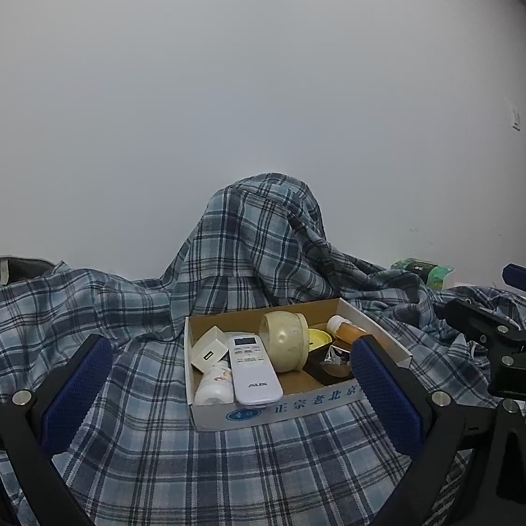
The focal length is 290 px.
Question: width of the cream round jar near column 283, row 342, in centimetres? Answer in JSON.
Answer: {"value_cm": 5.1}

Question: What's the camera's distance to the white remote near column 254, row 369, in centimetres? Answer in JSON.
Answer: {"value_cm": 26.3}

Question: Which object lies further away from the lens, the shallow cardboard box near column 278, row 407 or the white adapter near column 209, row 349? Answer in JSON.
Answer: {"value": "white adapter"}

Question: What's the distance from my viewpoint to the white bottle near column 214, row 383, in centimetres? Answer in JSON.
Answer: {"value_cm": 25.0}

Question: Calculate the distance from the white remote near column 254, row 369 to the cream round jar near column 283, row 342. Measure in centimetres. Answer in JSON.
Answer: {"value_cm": 5.2}

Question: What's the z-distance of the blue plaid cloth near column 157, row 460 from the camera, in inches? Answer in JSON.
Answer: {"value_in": 7.8}

